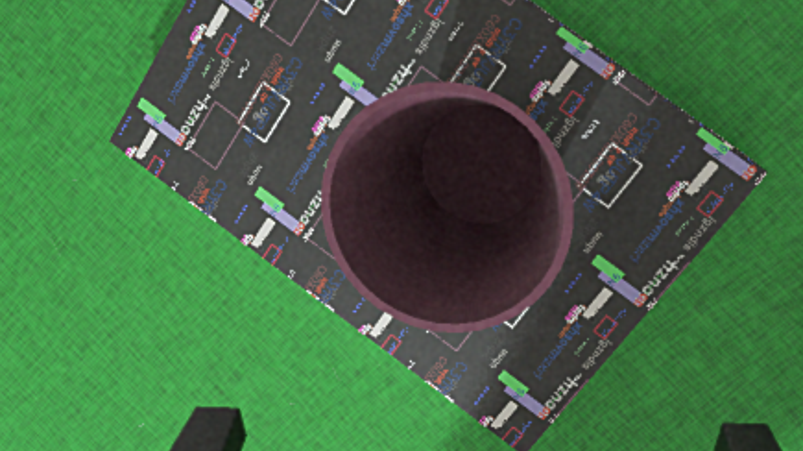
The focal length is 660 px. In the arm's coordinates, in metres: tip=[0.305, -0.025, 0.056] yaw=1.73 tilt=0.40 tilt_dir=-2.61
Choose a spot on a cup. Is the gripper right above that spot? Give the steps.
Cup: at (447, 207)
Where the gripper would land: (528, 253)
Offset right in the picture ≈ -0.039 m
Offset up in the picture ≈ 0.002 m
Picture right, in the arm's axes = (cos(yaw), sin(yaw)) = (cos(1.73), sin(1.73)) = (-0.159, 0.987)
Picture up, in the arm's axes = (-sin(yaw), cos(yaw)) = (-0.987, -0.159)
Move = offset right · picture right + offset up · picture up = -0.039 · (-0.159, 0.987) + 0.002 · (-0.987, -0.159) = (0.004, -0.039) m
New position = tip + move = (0.305, -0.025) + (0.004, -0.039) = (0.309, -0.064) m
Length of the move = √(0.004² + (-0.039)²) = 0.039 m
Lined up (within 0.02 m)? 0.039 ≥ 0.02, so no
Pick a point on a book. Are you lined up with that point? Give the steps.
Book: at (368, 26)
Where the gripper would land: (528, 253)
Offset right in the picture ≈ -0.076 m
Offset up in the picture ≈ 0.079 m
Picture right, in the arm's axes = (cos(yaw), sin(yaw)) = (cos(1.73), sin(1.73)) = (-0.159, 0.987)
Picture up, in the arm's axes = (-sin(yaw), cos(yaw)) = (-0.987, -0.159)
Move = offset right · picture right + offset up · picture up = -0.076 · (-0.159, 0.987) + 0.079 · (-0.987, -0.159) = (-0.066, -0.088) m
New position = tip + move = (0.305, -0.025) + (-0.066, -0.088) = (0.239, -0.113) m
Length of the move = √((-0.066)² + (-0.088)²) = 0.110 m
Lined up (within 0.02 m)? 0.110 ≥ 0.02, so no
